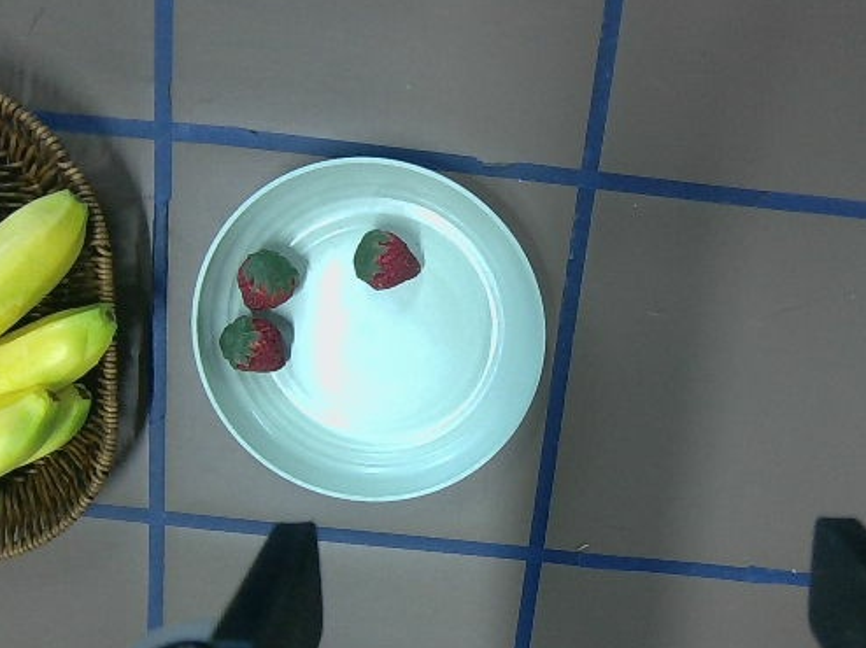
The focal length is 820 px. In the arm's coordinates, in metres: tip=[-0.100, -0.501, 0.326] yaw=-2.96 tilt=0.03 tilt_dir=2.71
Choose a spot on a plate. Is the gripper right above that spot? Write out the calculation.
Plate: pixel (407, 382)
Where the gripper would land: (522, 287)
Error right in the image ≈ -0.069 m
Error up in the image ≈ -0.058 m
Image right, in the arm's axes = (cos(yaw), sin(yaw)) = (cos(-2.96), sin(-2.96)) = (-0.984, -0.181)
Image up, in the arm's axes = (-sin(yaw), cos(yaw)) = (0.181, -0.984)
Move = error right × image right + error up × image up = -0.069 × (-0.984, -0.181) + (-0.058) × (0.181, -0.984) = (0.057, 0.070) m
New position = tip + move = (-0.100, -0.501) + (0.057, 0.070) = (-0.043, -0.431) m
Distance to move = √(0.057² + 0.070²) = 0.090 m
Lined up (within 0.02 m)? 0.090 ≥ 0.02, so no
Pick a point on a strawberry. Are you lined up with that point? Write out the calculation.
Strawberry: pixel (388, 263)
Where the gripper would land: (522, 287)
Error right in the image ≈ -0.072 m
Error up in the image ≈ 0.016 m
Image right, in the arm's axes = (cos(yaw), sin(yaw)) = (cos(-2.96), sin(-2.96)) = (-0.984, -0.181)
Image up, in the arm's axes = (-sin(yaw), cos(yaw)) = (0.181, -0.984)
Move = error right × image right + error up × image up = -0.072 × (-0.984, -0.181) + 0.016 × (0.181, -0.984) = (0.074, -0.003) m
New position = tip + move = (-0.100, -0.501) + (0.074, -0.003) = (-0.026, -0.504) m
Distance to move = √(0.074² + (-0.003)²) = 0.074 m
Lined up (within 0.02 m)? 0.074 ≥ 0.02, so no
